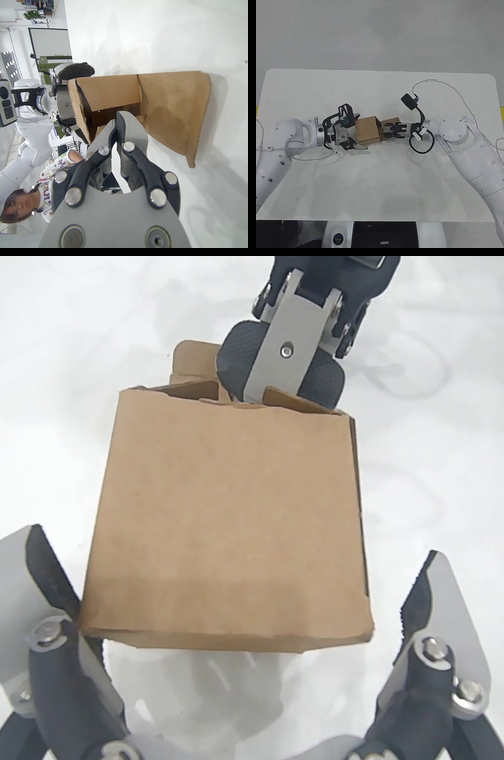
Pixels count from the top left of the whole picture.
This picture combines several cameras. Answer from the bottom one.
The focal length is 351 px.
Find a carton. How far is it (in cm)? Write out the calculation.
Position in the image: (226, 526)
Endpoints: (101, 492), (360, 502)
Size in pixels = sqrt((360 - 101)^2 + (502 - 492)^2) = 259 px
Physical size: about 7.7 cm
Depth = focal length * physical size / size in pixels = 351 * 7.7 / 259 = 10.4 cm
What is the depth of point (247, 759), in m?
0.15
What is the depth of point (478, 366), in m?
0.27
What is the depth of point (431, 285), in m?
0.29
